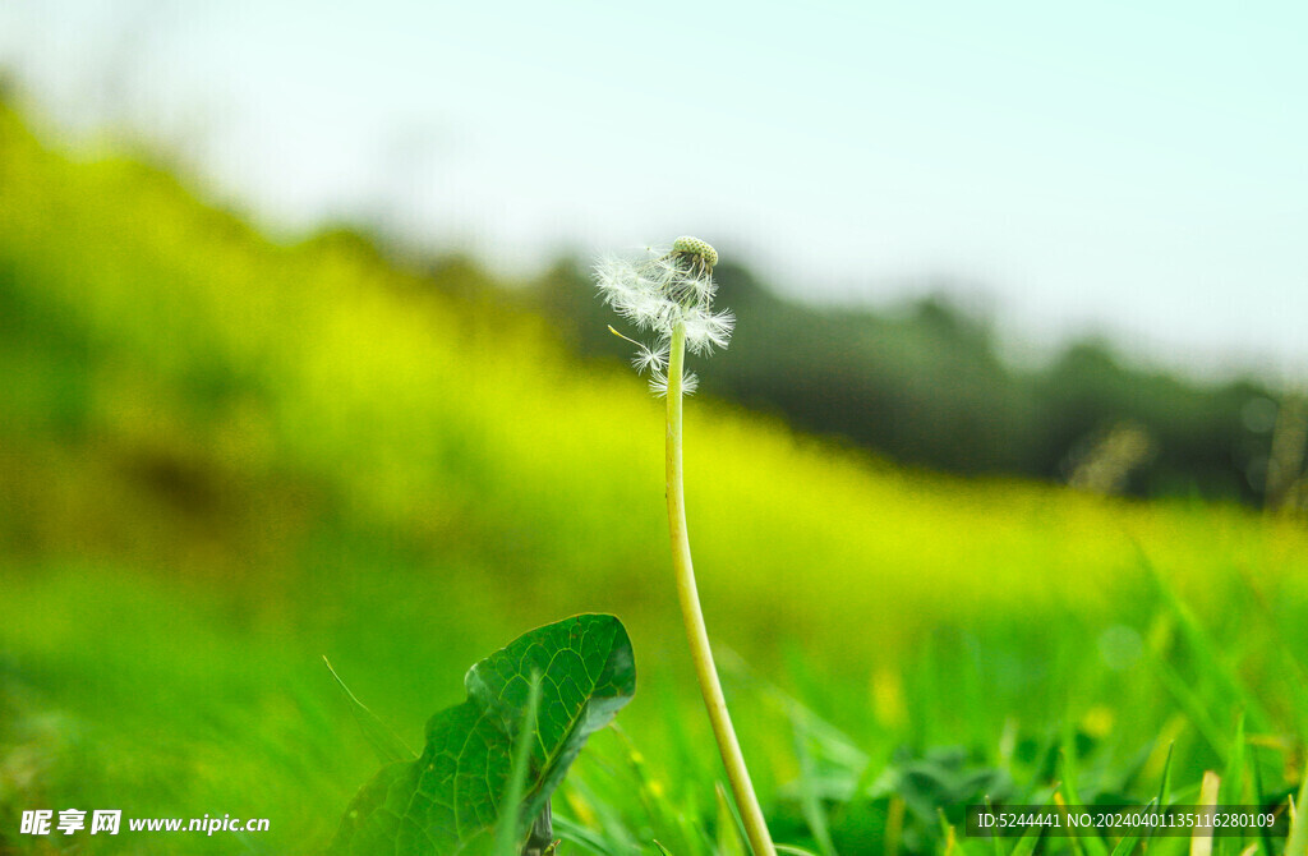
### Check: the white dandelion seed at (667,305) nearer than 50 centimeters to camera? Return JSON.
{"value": true}

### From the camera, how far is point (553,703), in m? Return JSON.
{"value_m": 0.200}

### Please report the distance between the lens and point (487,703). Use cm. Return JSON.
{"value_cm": 20.0}

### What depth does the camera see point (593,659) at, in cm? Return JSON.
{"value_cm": 19.8}

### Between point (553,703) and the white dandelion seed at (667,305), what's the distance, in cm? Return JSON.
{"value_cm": 8.7}

